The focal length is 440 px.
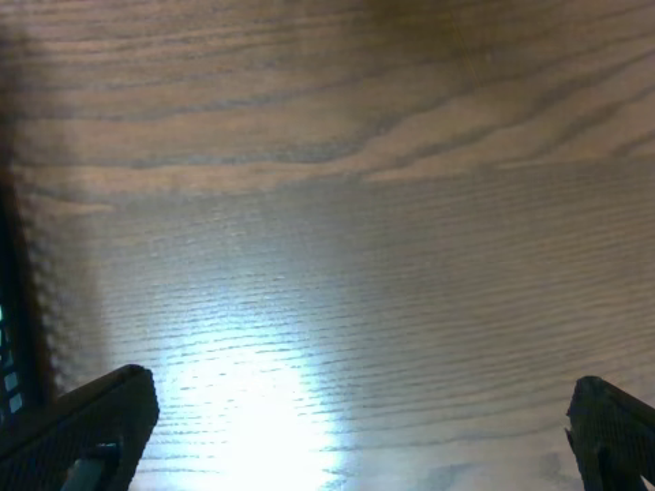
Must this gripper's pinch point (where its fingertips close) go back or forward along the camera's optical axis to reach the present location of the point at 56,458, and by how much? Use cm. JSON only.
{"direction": "back", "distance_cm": 2.3}

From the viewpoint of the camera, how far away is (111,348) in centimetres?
26.4

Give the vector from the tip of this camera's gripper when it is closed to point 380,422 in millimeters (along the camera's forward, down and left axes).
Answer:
(171, 72, -25)

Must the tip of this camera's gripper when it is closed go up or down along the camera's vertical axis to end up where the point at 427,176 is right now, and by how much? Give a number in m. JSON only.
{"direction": "up", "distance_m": 0.073}

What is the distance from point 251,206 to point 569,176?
179mm

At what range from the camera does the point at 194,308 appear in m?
0.259

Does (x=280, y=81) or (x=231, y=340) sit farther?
(x=231, y=340)

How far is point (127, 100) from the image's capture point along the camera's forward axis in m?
0.242

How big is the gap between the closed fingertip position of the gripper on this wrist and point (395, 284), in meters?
0.162

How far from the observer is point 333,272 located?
0.253m

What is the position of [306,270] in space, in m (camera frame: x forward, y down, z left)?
(0.253, 0.014, 0.011)

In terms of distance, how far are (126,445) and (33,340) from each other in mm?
216

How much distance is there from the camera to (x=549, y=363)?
257mm

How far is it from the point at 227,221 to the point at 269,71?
8.4 cm

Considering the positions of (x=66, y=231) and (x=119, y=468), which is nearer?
(x=119, y=468)

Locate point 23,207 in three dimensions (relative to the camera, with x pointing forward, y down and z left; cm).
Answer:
(25.3, -2.1, 16.6)

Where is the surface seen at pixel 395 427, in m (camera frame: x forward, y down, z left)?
(0.266, 0.111, -0.041)

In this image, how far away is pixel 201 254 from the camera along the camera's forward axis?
0.254 metres

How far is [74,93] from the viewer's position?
243mm

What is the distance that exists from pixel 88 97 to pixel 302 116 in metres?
0.114

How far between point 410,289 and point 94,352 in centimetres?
18.6

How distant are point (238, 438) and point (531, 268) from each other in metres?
0.201

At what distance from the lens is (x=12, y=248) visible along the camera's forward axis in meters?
0.257

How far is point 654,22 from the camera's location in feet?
0.740
